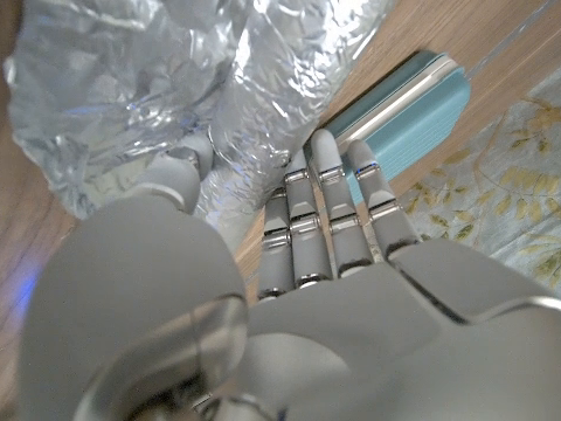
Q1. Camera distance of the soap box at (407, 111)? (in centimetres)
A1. 17.9 centimetres.

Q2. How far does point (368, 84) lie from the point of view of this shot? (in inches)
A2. 7.7 inches.

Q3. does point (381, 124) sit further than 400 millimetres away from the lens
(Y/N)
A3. N.

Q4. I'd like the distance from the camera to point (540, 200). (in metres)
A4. 0.398 metres.

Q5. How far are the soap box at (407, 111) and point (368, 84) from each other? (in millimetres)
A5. 35 millimetres.

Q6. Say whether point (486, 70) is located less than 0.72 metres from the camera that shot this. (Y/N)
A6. Y.

